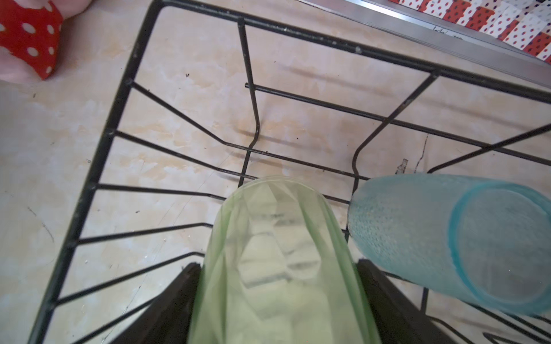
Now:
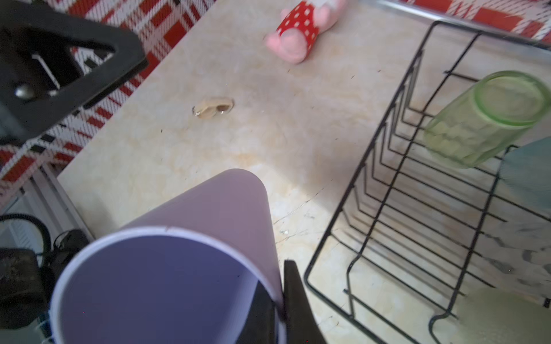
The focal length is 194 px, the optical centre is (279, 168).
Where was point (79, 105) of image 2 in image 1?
moved
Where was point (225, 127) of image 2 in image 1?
out of view
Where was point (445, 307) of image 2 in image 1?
out of view
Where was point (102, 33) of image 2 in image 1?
moved
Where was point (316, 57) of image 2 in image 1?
[82, 62]
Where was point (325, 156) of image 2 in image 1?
[124, 246]
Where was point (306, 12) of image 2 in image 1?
out of view
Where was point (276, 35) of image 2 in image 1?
out of view
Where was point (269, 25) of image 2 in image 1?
out of view
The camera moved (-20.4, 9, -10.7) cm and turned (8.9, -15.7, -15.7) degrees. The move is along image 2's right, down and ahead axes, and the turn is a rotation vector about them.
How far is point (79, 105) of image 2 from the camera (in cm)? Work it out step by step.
Same point in image 1: it moved, so can't triangulate
Depth by eye ~ 11.6 cm
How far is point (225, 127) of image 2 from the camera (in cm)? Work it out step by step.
Same point in image 1: out of view, so can't triangulate
Depth by eye ~ 39.6 cm
